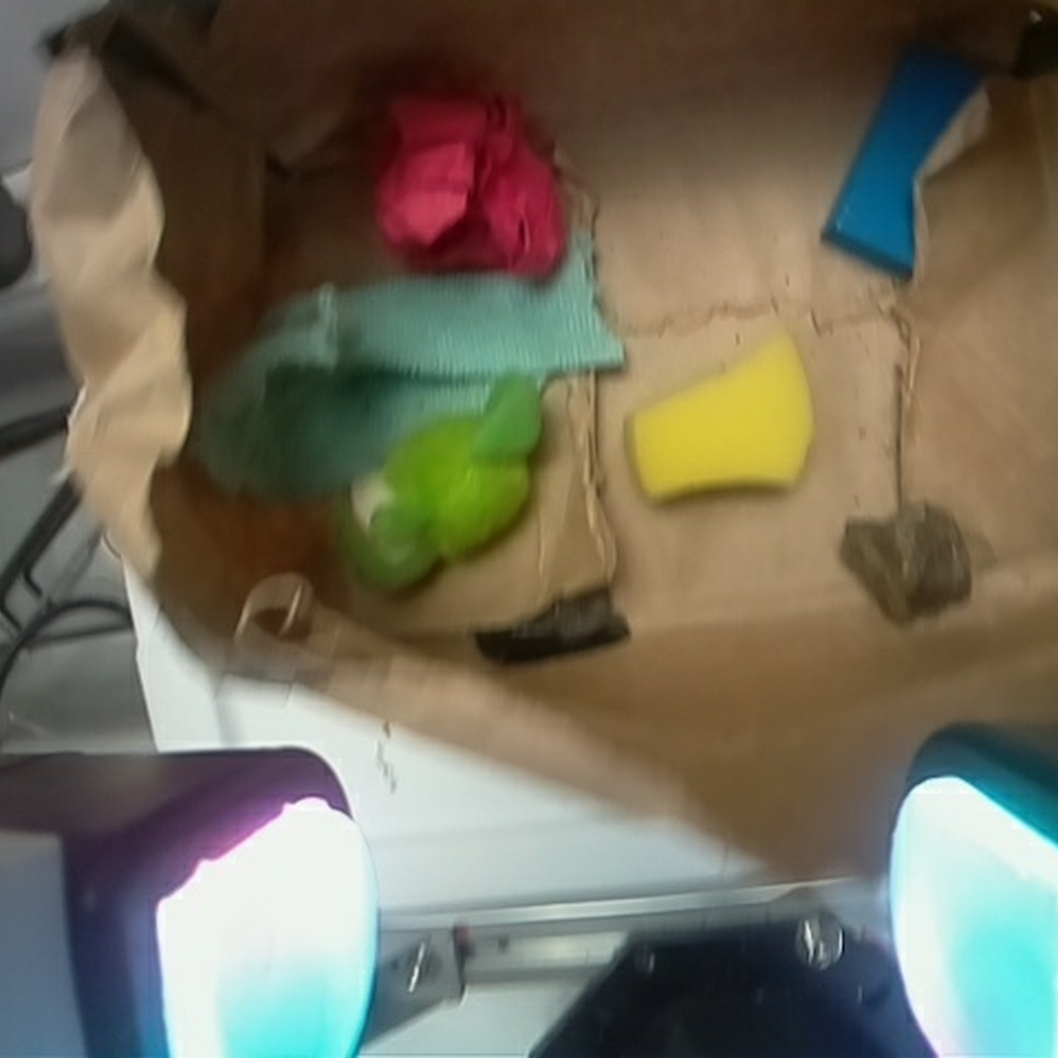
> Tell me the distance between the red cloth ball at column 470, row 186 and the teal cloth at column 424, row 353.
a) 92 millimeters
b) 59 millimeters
b
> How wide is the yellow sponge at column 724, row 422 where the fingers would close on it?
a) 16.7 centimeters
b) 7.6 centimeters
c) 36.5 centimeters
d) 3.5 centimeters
d
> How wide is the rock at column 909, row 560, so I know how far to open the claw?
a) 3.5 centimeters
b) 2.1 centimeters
a
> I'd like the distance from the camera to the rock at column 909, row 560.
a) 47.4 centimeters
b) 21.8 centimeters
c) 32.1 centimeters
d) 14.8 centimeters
b
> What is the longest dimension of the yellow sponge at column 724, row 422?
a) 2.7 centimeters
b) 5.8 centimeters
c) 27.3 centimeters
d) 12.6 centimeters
b
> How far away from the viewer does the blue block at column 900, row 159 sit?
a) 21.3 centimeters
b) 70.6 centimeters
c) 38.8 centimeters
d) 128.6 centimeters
a
